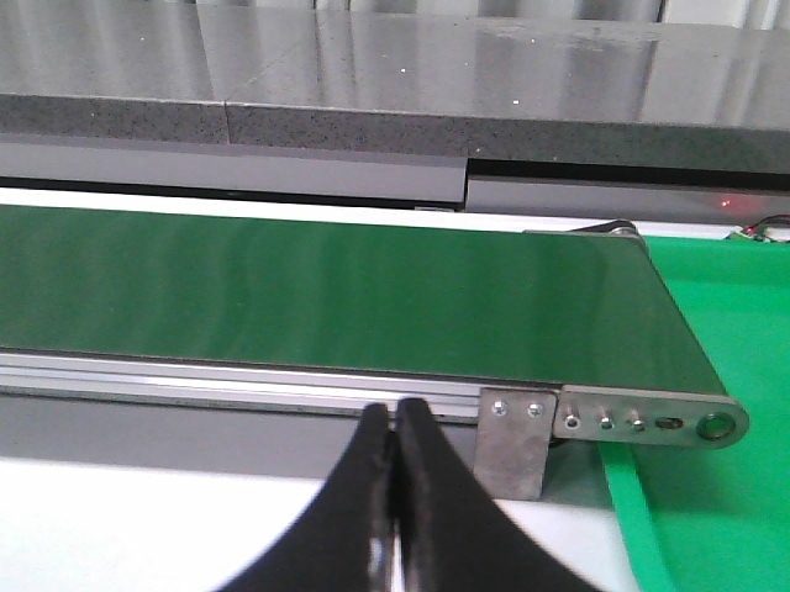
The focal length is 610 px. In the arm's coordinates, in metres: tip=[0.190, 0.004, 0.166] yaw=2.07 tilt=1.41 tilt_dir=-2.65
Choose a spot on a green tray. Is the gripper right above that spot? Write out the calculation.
Green tray: pixel (704, 514)
Spot straight below the gripper: below the picture
Offset right in the picture: about 0.144 m
Offset up in the picture: about 0.114 m
Picture right, in the arm's axes = (cos(yaw), sin(yaw)) = (cos(2.07), sin(2.07)) = (-0.479, 0.878)
Picture up, in the arm's axes = (-sin(yaw), cos(yaw)) = (-0.878, -0.479)
Move = offset right * picture right + offset up * picture up = 0.144 * (-0.479, 0.878) + 0.114 * (-0.878, -0.479) = (-0.169, 0.072) m
Target = tip + move = (0.190, 0.004) + (-0.169, 0.072) = (0.021, 0.076) m
Length of the move = sqrt((-0.169)^2 + 0.072^2) = 0.184 m
Lined up (within 0.02 m)? 0.184 >= 0.02, so no
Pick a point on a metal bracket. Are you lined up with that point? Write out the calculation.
Metal bracket: pixel (514, 416)
Spot straight below the gripper: below the picture
Offset right in the picture: about 0.050 m
Offset up in the picture: about 0.123 m
Picture right, in the arm's axes = (cos(yaw), sin(yaw)) = (cos(2.07), sin(2.07)) = (-0.479, 0.878)
Picture up, in the arm's axes = (-sin(yaw), cos(yaw)) = (-0.878, -0.479)
Move = offset right * picture right + offset up * picture up = 0.050 * (-0.479, 0.878) + 0.123 * (-0.878, -0.479) = (-0.132, -0.015) m
Target = tip + move = (0.190, 0.004) + (-0.132, -0.015) = (0.058, -0.011) m
Length of the move = sqrt((-0.132)^2 + (-0.015)^2) = 0.133 m
Lined up (within 0.02 m)? 0.133 >= 0.02, so no
